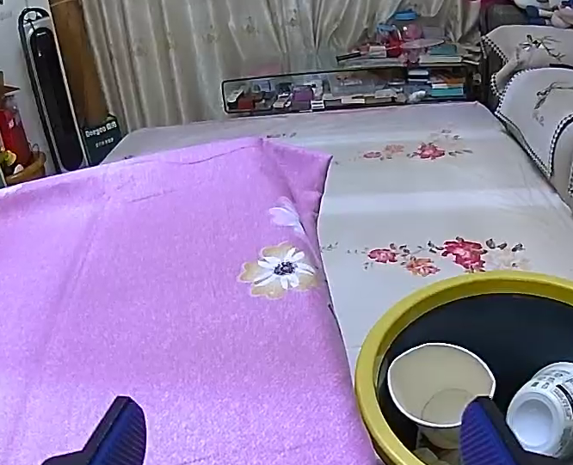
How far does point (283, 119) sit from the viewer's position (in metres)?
2.471

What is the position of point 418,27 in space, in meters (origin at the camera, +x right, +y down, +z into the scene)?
(0.700, -1.119, 2.654)

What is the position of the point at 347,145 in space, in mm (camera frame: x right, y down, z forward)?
(237, -345, 2071)

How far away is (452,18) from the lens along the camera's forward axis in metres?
2.612

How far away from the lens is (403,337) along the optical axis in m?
0.398

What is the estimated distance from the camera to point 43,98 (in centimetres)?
238.6

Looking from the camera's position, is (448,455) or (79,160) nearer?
(448,455)

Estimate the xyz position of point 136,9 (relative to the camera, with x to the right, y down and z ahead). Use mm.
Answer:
(-850, -1278, 2742)

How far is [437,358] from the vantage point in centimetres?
37.4

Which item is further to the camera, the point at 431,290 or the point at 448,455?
the point at 431,290

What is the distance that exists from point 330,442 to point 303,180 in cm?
35.3

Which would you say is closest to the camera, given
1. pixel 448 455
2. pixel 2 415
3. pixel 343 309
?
pixel 2 415

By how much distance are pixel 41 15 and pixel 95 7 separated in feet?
1.782

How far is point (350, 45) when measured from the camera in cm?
280.9

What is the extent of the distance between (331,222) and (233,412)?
1.275 m

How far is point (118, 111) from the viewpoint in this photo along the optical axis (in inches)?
119.90

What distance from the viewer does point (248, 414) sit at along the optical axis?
27.9 cm

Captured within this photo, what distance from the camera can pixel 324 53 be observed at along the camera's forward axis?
2.843 metres

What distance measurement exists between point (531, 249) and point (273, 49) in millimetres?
2069

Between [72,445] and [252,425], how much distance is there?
4.16 inches

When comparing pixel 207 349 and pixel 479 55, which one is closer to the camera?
pixel 207 349

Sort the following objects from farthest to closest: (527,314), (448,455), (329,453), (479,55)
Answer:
(479,55), (527,314), (448,455), (329,453)

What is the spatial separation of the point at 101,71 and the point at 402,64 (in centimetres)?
172.7
